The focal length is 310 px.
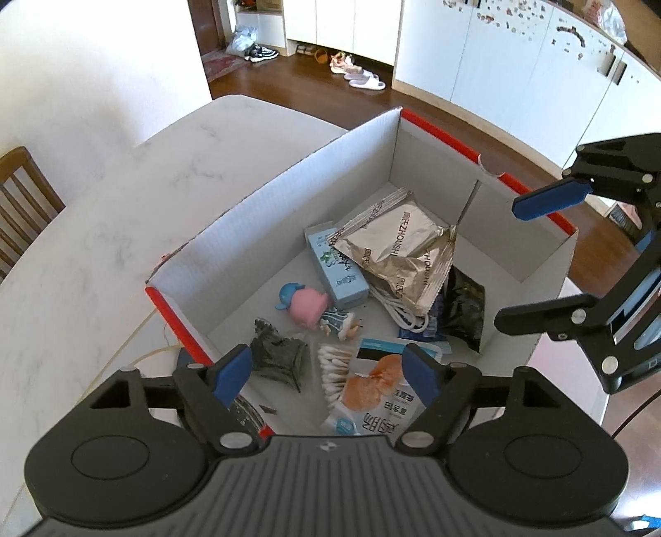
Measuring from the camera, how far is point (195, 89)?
839 millimetres

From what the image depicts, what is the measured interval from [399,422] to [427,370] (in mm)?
142

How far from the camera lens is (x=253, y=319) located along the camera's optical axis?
271 millimetres

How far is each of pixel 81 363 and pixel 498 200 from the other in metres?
0.460

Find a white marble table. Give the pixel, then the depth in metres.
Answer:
(103, 231), 0.319 metres

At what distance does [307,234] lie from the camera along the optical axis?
0.280 metres

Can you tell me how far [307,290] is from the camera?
26.1 cm

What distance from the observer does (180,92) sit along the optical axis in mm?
801

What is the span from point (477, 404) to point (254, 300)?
22.9 centimetres

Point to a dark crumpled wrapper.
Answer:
[278, 357]

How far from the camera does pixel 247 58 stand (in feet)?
5.172

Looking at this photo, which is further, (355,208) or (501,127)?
(501,127)

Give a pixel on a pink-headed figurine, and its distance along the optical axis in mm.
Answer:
(318, 311), 252 mm

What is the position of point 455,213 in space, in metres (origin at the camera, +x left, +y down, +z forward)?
(-0.124, -0.069, 0.294)

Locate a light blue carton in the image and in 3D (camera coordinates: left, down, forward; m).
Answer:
(334, 269), at (0.000, -0.010, 0.262)

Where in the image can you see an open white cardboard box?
[288,174]

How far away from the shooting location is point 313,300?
10.04 inches

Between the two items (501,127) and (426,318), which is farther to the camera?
(501,127)

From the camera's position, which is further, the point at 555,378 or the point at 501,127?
the point at 501,127

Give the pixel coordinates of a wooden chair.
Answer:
(20, 202)

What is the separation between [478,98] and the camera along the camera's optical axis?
115.4 centimetres

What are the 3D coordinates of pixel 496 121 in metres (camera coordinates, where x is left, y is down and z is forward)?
(-0.780, -0.765, 1.183)

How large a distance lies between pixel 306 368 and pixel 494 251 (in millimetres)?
217
